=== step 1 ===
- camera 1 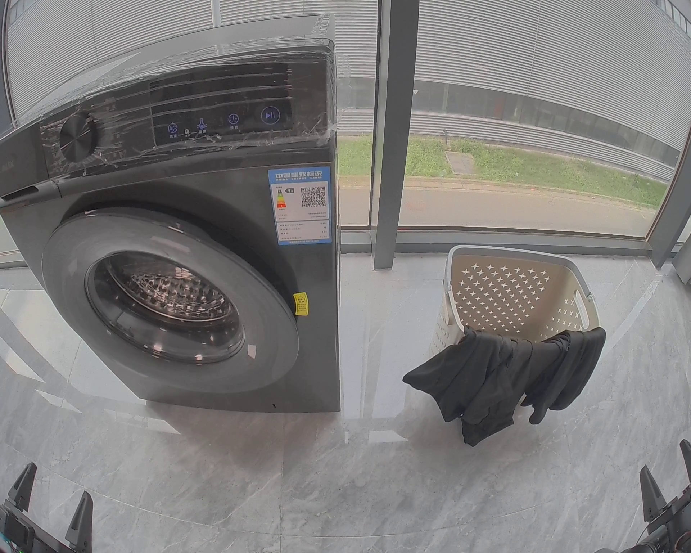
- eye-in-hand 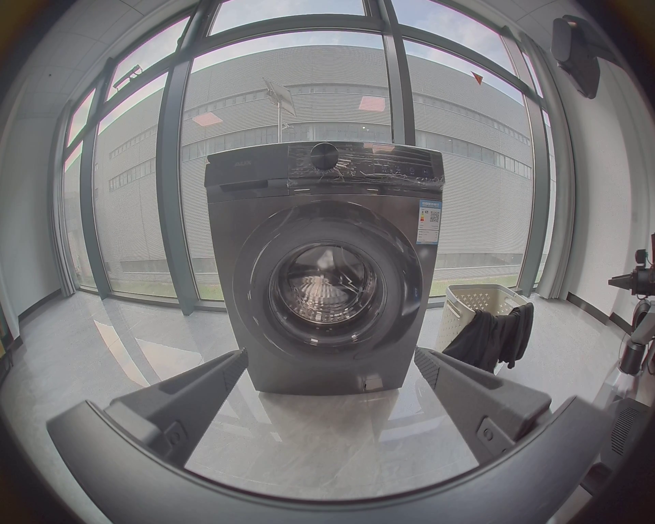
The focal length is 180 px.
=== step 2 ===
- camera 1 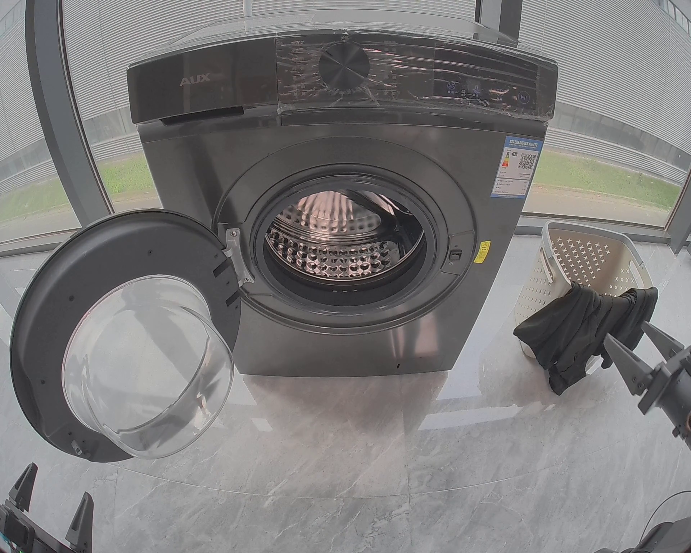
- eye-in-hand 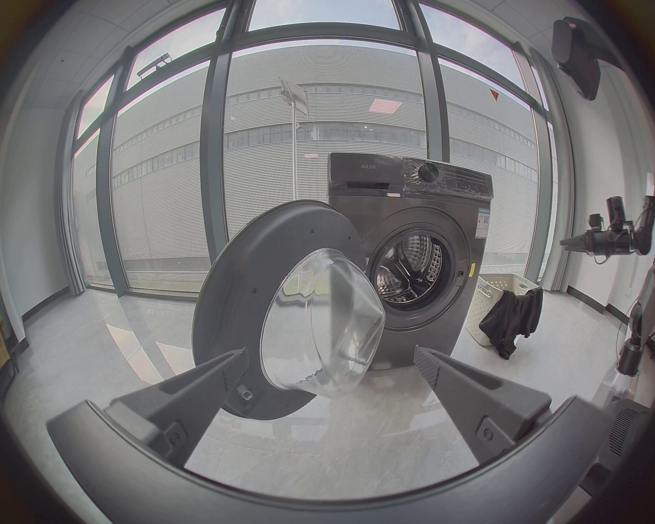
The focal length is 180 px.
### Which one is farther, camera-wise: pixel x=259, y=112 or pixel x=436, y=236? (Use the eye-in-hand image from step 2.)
Pixel x=259, y=112.

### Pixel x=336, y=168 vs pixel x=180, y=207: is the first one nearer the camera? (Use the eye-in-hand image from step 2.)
Yes.

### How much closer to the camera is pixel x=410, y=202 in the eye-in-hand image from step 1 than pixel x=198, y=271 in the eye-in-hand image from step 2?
84.9 cm.

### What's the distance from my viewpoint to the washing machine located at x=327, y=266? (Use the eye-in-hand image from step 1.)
44.0 cm.

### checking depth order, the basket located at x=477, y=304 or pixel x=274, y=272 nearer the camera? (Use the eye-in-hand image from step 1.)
Pixel x=274, y=272.

